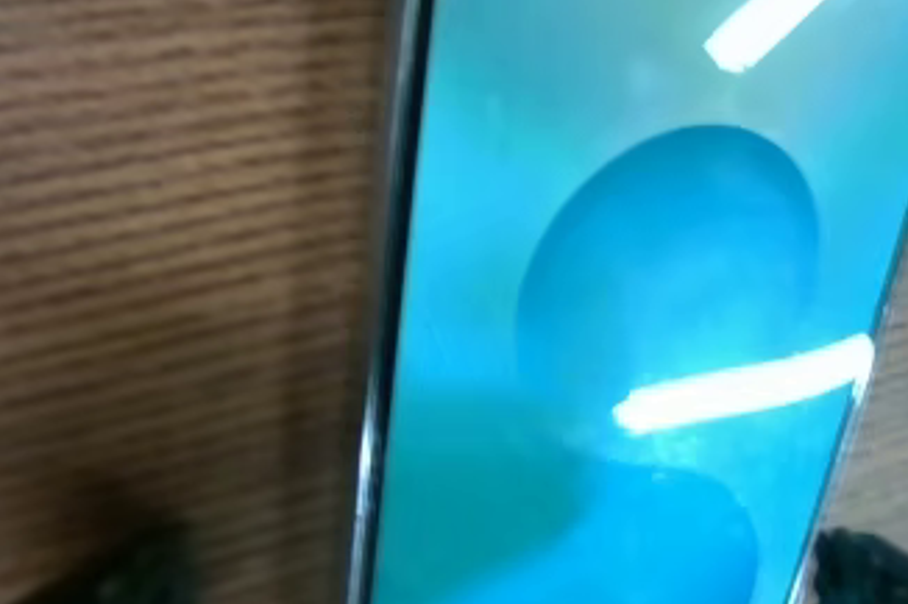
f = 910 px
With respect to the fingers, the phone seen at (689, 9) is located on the right.
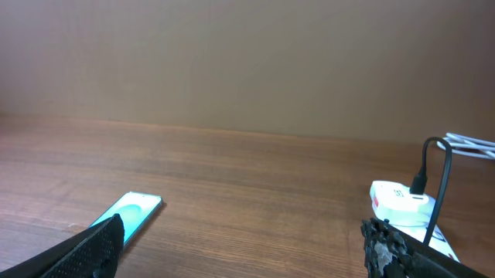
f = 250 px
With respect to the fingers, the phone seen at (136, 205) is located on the left.
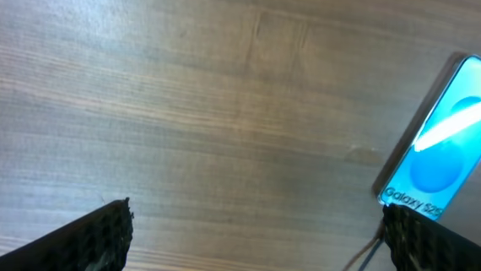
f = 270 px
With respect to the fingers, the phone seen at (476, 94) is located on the right.
